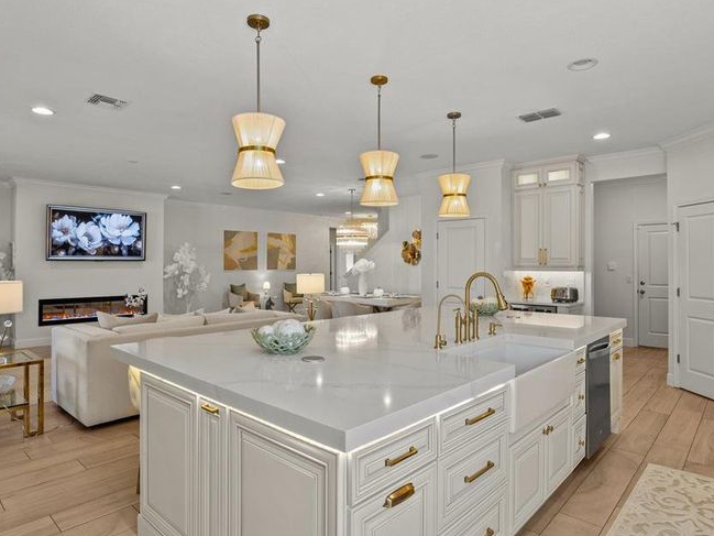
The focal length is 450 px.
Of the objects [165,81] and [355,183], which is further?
[355,183]

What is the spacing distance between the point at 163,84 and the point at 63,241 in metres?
5.56

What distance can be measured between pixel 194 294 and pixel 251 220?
7.37 feet

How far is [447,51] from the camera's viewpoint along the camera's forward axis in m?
2.81

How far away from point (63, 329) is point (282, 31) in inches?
130

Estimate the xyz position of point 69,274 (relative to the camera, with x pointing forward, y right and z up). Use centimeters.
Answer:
(771, -490, -11)

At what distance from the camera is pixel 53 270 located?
296 inches

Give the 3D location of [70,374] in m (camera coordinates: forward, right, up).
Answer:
(3.85, -2.44, -0.91)

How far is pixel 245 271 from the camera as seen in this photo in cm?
1075

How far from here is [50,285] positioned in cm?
749

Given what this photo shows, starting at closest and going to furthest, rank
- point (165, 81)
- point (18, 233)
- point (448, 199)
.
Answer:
point (165, 81) → point (448, 199) → point (18, 233)

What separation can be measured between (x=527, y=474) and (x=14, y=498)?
2.86 metres

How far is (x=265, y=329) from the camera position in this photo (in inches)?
84.1

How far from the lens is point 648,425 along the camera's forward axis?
3808mm

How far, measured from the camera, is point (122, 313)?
8372mm

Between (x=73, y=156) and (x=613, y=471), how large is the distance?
6493 mm

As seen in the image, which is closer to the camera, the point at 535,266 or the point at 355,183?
the point at 535,266

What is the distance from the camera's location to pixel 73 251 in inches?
302

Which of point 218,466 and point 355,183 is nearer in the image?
point 218,466

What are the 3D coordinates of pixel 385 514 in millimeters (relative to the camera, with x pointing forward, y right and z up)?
(1349, 85, -737)

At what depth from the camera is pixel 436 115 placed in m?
4.04

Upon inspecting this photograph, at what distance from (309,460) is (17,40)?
2.99 metres

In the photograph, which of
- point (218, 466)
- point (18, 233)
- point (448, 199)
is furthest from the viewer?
point (18, 233)
